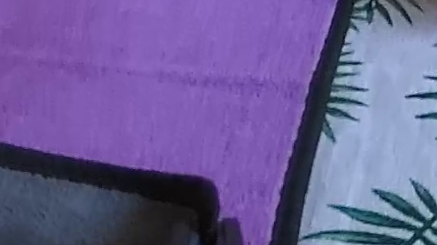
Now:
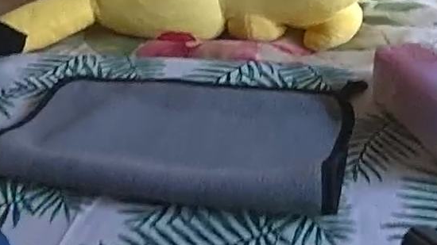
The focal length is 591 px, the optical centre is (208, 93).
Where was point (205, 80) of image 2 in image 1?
out of view
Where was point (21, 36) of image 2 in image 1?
out of view
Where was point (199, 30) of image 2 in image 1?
out of view
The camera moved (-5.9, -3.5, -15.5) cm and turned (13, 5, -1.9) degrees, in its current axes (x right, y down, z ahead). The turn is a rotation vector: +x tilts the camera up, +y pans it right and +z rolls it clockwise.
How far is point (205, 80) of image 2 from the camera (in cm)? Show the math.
Match in image 1: out of view, so can't triangulate
Depth ~ 59.6 cm
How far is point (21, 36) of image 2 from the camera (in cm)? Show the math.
Match in image 1: out of view, so can't triangulate
Depth ~ 67.7 cm
